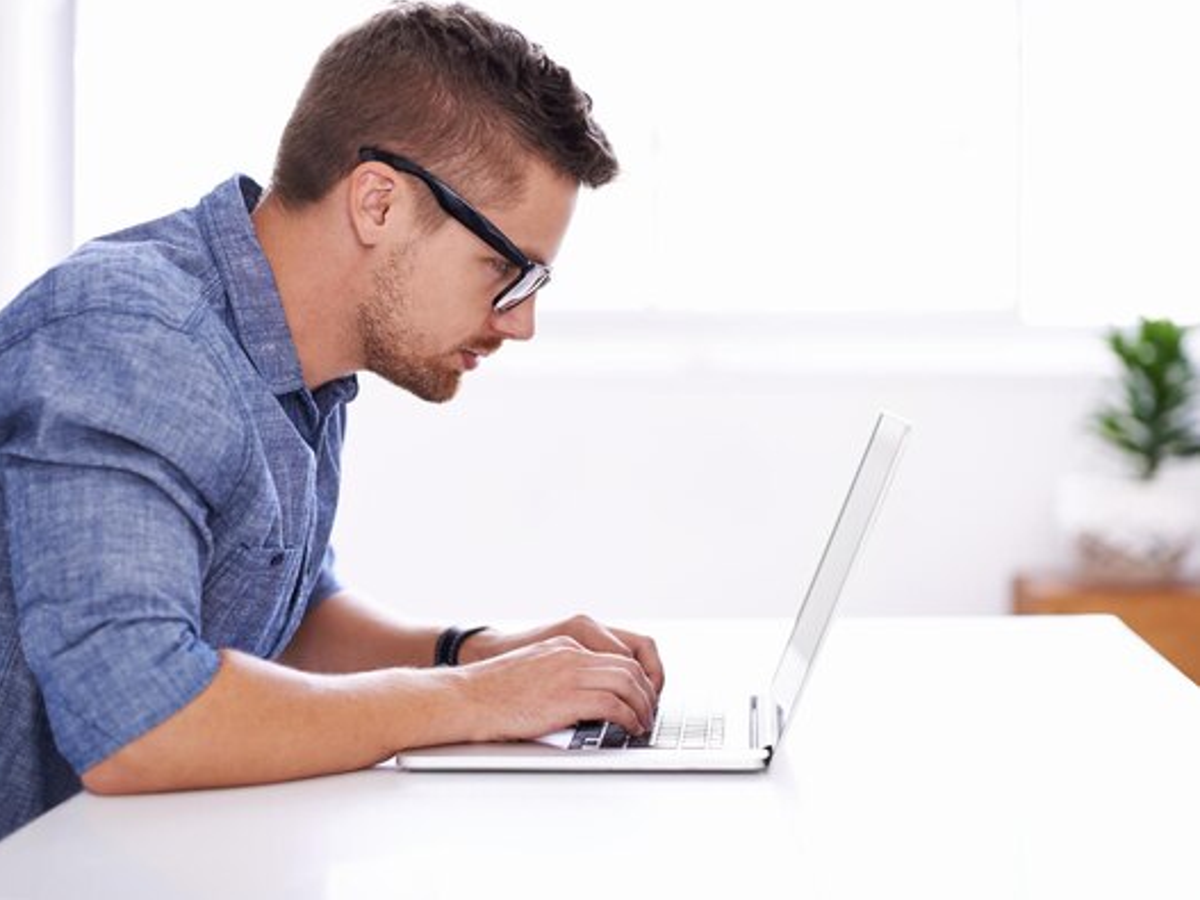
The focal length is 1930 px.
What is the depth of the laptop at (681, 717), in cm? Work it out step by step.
Endpoints: (404, 769), (903, 418)
Actual size: about 45.5 cm
Size in pixels = sqrt((903 - 404)^2 + (769 - 418)^2) = 610 px
Distance from the camera = focal length * actual size / size in pixels = 1930 * 45.5 / 610 = 144.0 cm
